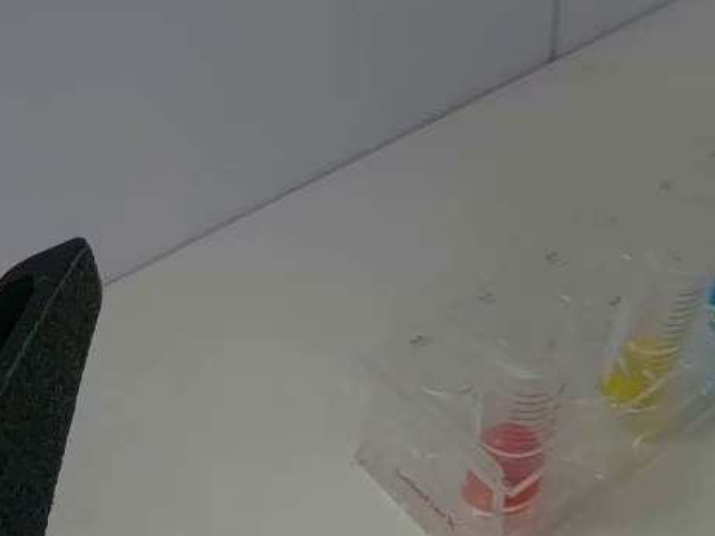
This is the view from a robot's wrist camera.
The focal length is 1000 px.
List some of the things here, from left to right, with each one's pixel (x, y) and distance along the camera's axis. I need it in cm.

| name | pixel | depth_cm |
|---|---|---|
| tube with red liquid | [521, 396] | 37.5 |
| tube with yellow liquid | [646, 360] | 39.6 |

